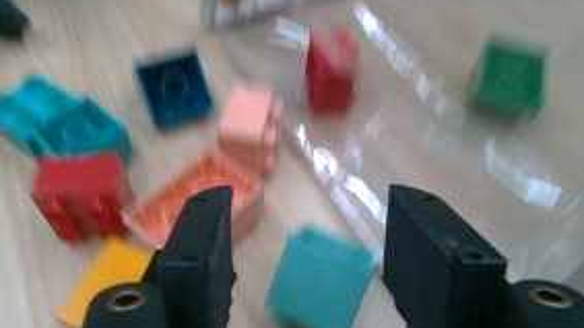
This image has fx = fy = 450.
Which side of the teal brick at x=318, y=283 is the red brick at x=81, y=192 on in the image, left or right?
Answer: left
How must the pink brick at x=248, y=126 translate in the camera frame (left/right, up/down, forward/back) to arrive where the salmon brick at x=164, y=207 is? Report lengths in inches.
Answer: left: 1.3, down: 1.3, back: 0.5
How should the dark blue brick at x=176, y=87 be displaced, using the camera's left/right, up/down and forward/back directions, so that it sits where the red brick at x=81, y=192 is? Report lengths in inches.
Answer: left: 0.9, down: 2.1, back: 2.4
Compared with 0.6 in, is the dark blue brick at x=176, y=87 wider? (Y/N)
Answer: Y
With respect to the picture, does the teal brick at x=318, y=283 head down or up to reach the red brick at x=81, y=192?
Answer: up
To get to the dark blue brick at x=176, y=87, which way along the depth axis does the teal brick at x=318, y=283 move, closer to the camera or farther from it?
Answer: farther
